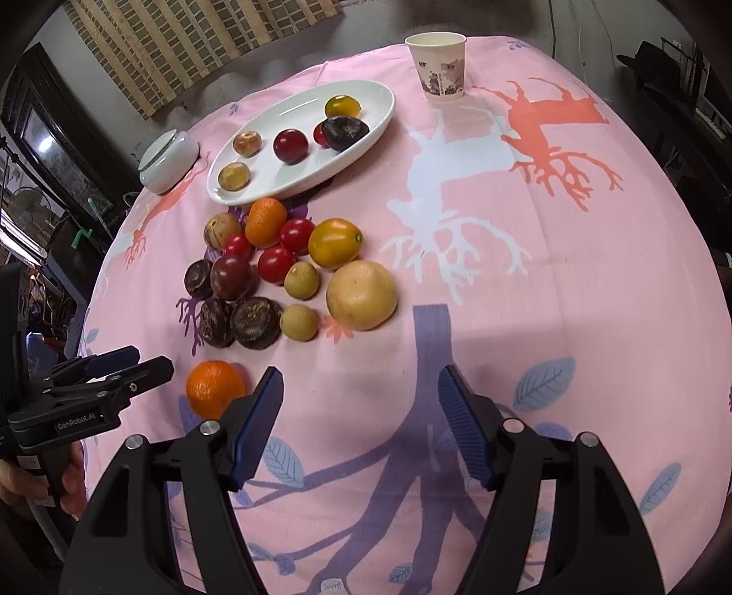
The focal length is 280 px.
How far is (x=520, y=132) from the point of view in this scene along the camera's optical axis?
0.682 ft

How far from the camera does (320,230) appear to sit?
0.198 metres

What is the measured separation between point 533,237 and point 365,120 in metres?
0.240

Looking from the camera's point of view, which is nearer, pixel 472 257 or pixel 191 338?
pixel 472 257

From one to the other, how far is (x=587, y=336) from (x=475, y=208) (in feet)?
0.408

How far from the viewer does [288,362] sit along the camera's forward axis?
197 mm

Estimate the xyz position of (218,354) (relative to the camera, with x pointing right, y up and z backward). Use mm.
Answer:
(-126, -48, -220)

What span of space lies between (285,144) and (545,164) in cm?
26.0

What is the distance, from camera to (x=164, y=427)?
8.18 inches

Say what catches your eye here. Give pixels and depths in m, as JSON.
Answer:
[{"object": "paper cup", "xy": [439, 66], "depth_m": 0.226}, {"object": "white lidded jar", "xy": [167, 160], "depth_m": 0.378}, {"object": "white oval plate", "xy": [329, 164], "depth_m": 0.223}]

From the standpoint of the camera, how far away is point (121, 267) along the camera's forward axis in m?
0.368

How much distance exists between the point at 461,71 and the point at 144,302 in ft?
1.626

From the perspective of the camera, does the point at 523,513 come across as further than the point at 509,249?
No

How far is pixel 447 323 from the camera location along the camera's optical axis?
0.570ft

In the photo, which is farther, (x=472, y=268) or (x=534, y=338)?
(x=472, y=268)

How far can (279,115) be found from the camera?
35.2cm

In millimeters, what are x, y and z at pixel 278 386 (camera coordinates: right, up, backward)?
(-35, -37, -112)

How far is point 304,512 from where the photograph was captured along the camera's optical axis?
0.146 metres
